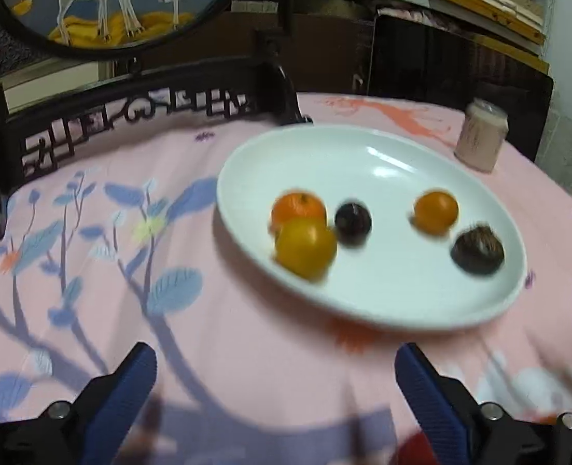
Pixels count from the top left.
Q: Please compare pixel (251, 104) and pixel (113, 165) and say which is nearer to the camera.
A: Pixel (113, 165)
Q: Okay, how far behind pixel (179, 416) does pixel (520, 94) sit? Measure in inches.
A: 35.3 inches
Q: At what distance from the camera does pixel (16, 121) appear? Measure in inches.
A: 9.1 inches
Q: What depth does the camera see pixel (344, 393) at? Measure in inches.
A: 5.9 inches
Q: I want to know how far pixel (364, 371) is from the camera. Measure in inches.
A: 6.3 inches
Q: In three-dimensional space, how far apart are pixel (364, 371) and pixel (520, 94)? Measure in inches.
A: 58.8 inches
